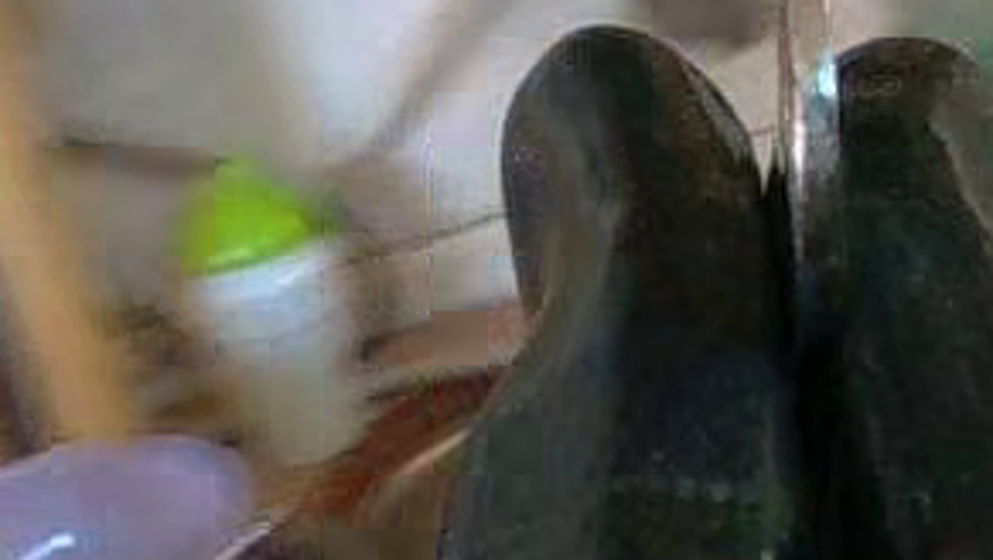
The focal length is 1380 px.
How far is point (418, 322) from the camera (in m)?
0.608
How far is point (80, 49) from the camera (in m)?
0.547
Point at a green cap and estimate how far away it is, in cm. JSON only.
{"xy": [247, 220], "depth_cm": 48.1}
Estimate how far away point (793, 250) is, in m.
0.077
